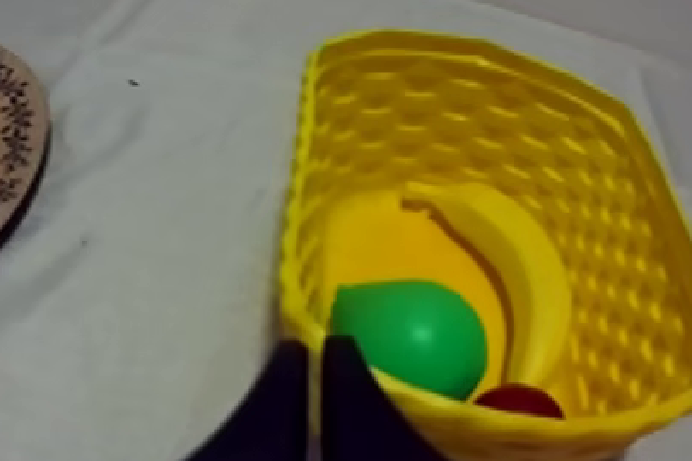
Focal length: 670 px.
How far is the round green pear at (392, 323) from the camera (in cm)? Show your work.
Physical size ≈ 6.9 cm
Edges: (334, 304), (485, 354)
Apparent size = √((485 − 334)² + (354 − 304)²) = 159 px
Depth = focal length × physical size ÷ apparent size = 670 × 6.9 ÷ 159 = 29.1 cm
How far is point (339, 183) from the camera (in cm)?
36.7
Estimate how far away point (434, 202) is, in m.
0.39
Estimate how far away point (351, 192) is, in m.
0.38
